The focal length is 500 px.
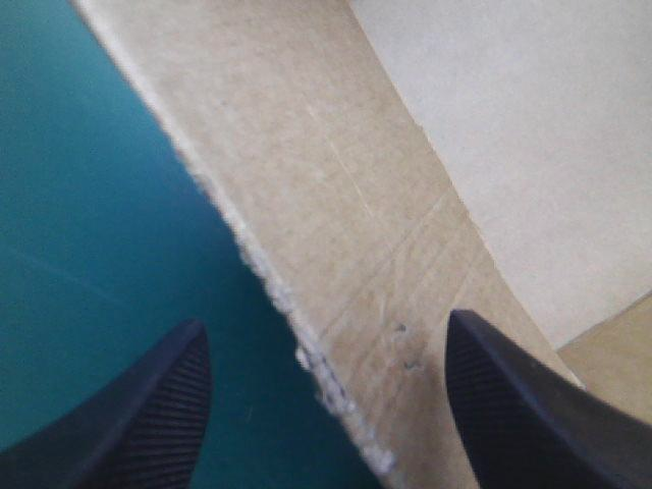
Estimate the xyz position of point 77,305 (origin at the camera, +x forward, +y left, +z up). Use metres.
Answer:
(0.199, 0.095, -0.034)

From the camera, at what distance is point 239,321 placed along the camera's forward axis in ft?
0.665

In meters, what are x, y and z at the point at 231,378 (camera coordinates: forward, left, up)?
(0.206, 0.037, -0.065)

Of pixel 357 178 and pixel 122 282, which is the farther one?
pixel 122 282

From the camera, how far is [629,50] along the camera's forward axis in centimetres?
19.4

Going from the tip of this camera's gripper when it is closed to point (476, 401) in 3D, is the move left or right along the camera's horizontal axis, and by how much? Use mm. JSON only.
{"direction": "right", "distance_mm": 29}

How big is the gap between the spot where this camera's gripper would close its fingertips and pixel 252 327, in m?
0.089

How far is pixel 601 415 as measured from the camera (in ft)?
0.244

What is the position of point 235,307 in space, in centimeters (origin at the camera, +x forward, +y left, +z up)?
(20.2, 3.4, -3.5)

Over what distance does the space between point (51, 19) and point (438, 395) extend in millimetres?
183

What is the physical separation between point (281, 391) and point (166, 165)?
10.2 centimetres

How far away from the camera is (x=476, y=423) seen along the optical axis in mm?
101

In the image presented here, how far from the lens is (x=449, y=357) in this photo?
115 millimetres

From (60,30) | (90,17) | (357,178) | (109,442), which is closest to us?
(109,442)

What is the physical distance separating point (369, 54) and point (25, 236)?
0.147m

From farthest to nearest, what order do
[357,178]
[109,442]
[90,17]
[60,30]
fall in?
[60,30], [357,178], [90,17], [109,442]

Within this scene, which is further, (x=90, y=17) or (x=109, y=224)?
(x=109, y=224)

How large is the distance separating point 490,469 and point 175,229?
14.2 cm

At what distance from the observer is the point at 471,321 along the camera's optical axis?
0.109m

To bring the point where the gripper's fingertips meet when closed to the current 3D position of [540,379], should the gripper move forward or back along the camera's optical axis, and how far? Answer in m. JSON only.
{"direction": "back", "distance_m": 0.035}

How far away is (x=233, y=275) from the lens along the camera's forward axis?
7.88 inches

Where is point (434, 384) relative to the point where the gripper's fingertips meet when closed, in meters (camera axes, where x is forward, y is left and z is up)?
(0.005, -0.026, -0.009)

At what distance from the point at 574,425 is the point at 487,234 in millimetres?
135

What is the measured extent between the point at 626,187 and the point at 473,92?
0.072 meters

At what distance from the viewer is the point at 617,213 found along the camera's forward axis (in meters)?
0.201

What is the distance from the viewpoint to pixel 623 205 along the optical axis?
201 millimetres
